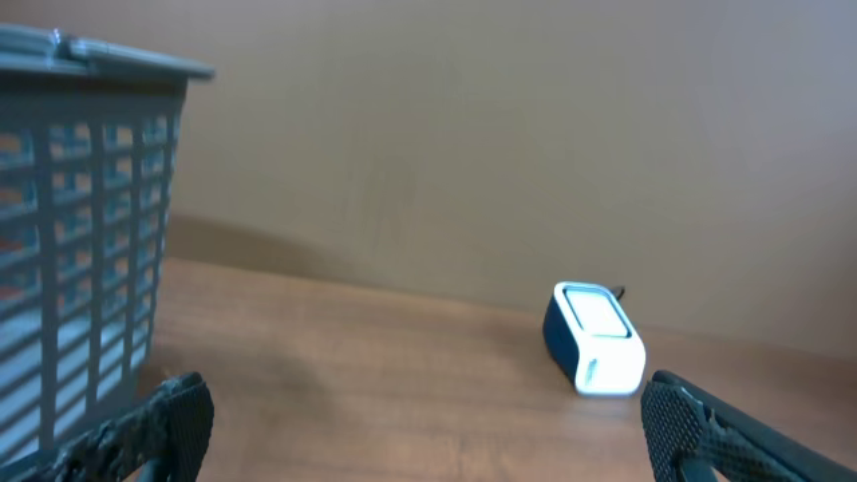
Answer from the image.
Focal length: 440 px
Q: Am I, at my fingertips, closer than 10 cm to the basket at pixel (90, 91)? Reply YES or NO.
A: NO
